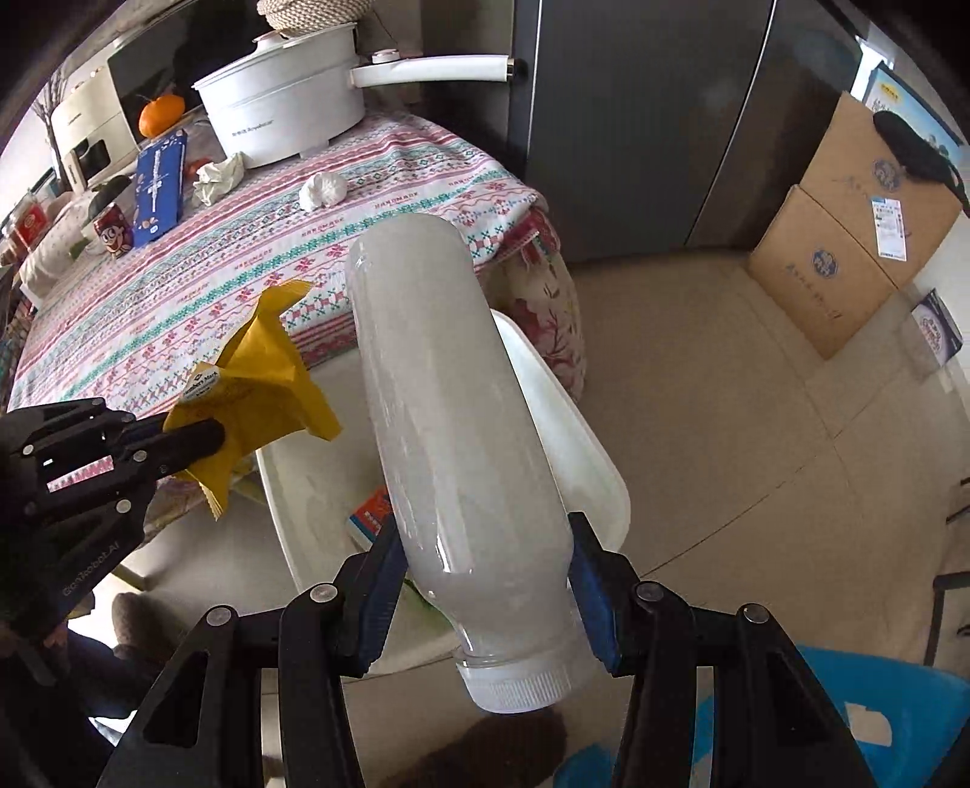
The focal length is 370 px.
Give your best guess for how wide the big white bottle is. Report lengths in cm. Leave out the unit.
4.4

